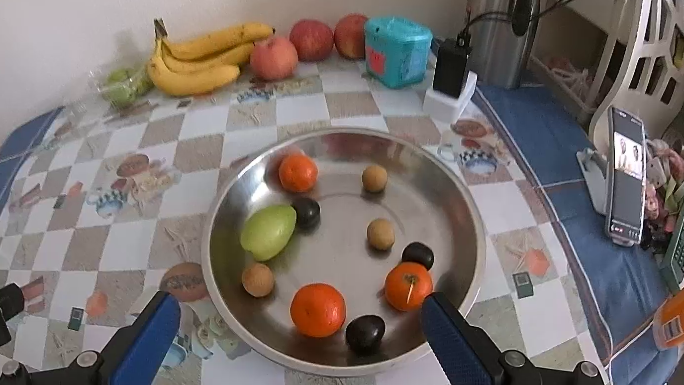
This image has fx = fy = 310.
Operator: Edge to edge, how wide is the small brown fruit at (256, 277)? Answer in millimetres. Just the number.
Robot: 25
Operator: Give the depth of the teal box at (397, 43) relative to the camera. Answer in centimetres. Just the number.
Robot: 33.9
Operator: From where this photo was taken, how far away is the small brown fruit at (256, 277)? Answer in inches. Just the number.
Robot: 9.1
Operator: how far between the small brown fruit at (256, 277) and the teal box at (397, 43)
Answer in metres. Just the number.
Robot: 0.330
